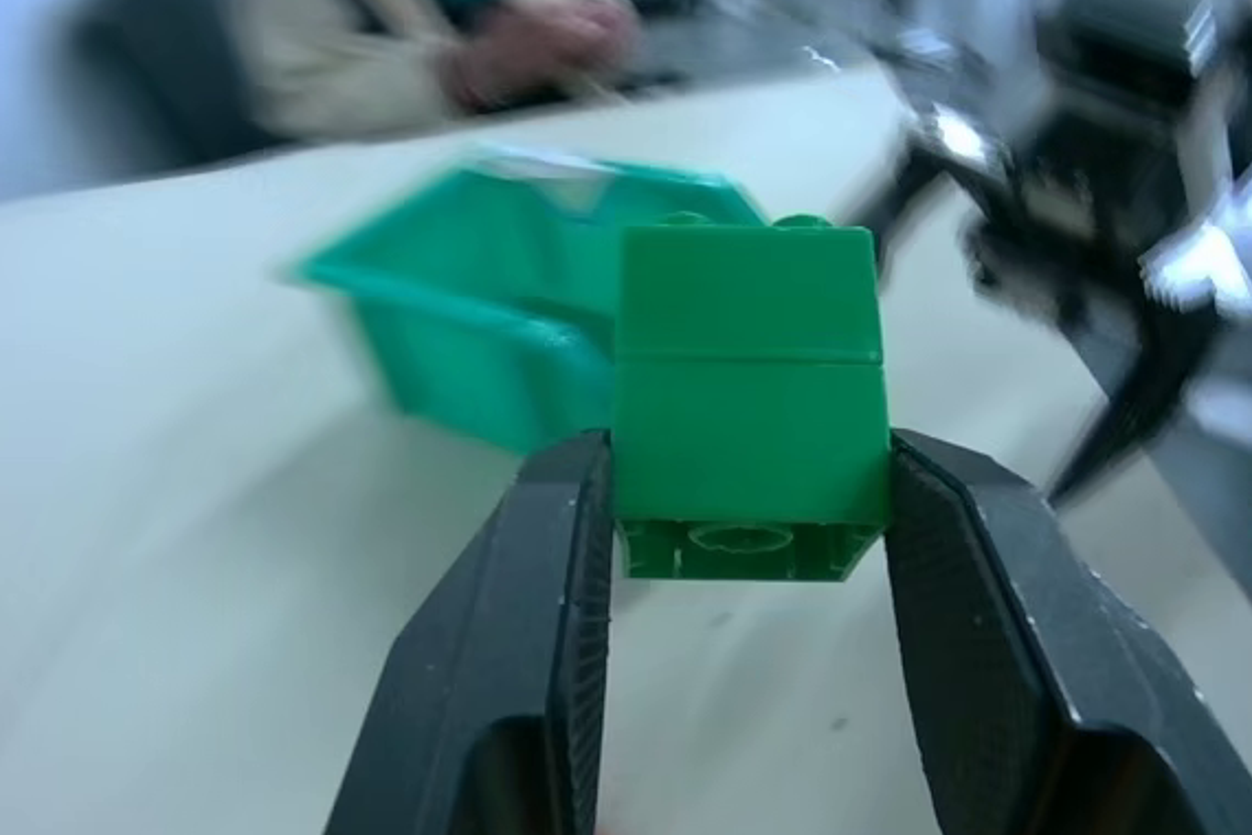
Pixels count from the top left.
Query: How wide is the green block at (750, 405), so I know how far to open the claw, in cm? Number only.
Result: 3
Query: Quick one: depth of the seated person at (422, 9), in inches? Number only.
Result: 33
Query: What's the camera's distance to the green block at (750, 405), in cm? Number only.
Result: 10
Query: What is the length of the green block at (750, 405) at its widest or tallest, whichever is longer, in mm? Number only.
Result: 46
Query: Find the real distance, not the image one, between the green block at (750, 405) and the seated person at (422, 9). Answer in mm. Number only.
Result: 879
